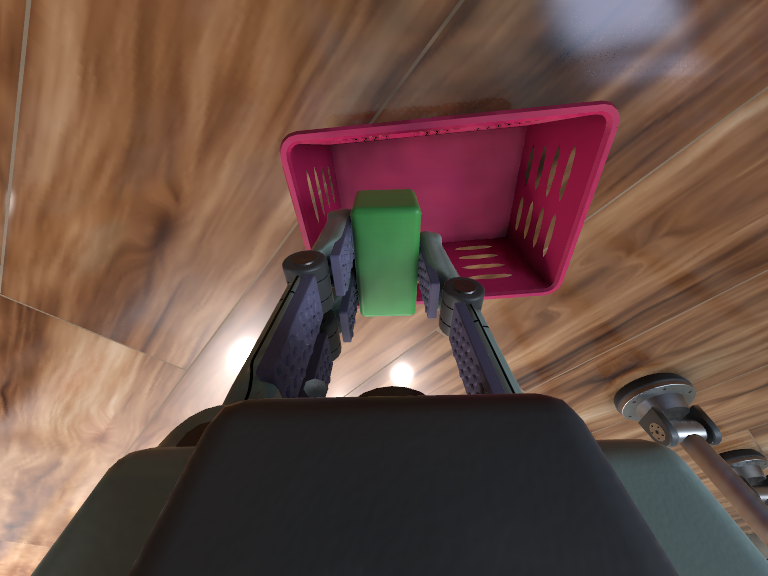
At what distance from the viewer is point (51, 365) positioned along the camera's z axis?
0.37 m

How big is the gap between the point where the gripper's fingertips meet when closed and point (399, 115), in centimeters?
14.0

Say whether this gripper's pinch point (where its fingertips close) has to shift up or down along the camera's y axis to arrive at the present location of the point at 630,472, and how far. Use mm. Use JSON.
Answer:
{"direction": "down", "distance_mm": 35}

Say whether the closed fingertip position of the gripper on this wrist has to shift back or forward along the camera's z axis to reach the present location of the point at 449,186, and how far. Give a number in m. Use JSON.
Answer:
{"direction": "forward", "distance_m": 0.101}

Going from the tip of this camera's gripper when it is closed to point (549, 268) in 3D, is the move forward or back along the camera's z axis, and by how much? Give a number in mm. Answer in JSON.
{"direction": "forward", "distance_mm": 78}

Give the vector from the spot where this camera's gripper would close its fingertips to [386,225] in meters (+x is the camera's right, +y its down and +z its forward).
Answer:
(0.000, -0.016, -0.017)

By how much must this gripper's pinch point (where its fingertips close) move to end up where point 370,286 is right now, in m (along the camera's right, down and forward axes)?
(-0.008, 0.010, 0.002)

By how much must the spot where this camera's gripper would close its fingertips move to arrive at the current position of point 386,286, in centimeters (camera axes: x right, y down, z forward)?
(0.0, 1.0, 0.2)

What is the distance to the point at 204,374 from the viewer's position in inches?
15.02

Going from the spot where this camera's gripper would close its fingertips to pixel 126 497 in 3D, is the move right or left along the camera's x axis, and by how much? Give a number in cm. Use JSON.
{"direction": "left", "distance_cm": 3.5}

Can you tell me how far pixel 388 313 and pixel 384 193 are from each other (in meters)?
0.06

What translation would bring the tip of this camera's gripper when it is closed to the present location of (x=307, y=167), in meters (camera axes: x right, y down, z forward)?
(-0.051, -0.068, 0.046)

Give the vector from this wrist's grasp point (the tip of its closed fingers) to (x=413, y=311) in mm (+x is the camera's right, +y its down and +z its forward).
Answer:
(14, 23, 12)

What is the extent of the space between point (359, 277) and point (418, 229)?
0.04 m

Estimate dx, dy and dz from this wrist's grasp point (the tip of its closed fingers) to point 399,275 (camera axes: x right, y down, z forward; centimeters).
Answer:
(0.6, 0.5, -0.2)

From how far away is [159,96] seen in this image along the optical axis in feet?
0.65

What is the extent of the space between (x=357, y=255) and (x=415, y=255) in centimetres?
2.6

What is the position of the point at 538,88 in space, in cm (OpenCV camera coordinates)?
(11.1, -14.4, 19.7)

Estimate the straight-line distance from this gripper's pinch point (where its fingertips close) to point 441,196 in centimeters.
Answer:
13.5

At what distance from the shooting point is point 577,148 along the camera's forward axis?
16.8 cm
